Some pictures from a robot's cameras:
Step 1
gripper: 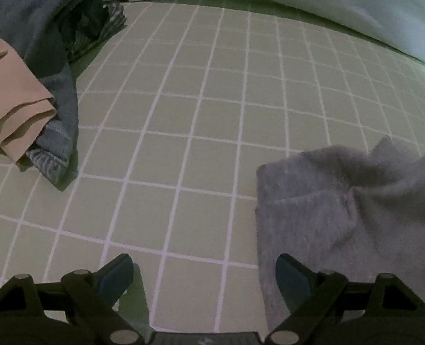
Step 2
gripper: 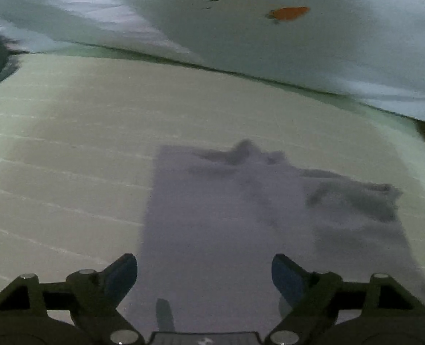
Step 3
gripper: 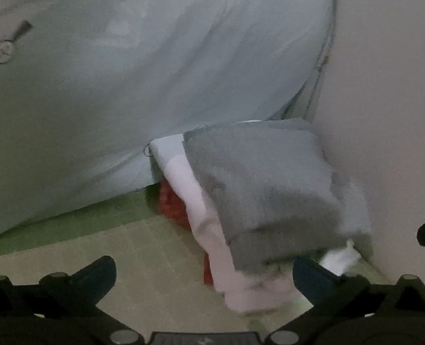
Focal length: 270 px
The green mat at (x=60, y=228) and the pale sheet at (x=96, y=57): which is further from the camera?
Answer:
the green mat
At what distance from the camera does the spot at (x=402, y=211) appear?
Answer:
around 34.7 centimeters
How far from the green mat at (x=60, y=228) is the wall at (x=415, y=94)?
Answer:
around 58.6 centimeters
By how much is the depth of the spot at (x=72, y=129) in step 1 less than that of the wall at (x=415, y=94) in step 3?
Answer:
9.2 centimeters
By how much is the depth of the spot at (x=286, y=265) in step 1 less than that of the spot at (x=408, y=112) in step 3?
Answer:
18.9 centimeters
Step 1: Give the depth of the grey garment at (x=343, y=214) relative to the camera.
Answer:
around 17.2 centimeters
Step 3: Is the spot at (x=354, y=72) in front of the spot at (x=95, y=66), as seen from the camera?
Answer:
no
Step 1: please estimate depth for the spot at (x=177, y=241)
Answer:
around 16.1 centimeters
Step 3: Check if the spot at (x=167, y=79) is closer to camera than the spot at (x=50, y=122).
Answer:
no
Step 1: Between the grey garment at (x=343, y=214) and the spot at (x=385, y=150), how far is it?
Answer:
around 8.7 centimeters
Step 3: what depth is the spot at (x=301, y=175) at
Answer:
around 40.1 centimeters
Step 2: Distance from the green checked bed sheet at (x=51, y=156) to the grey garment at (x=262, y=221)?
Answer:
around 25.7 centimeters
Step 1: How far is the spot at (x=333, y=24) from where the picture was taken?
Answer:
around 34.1 centimeters
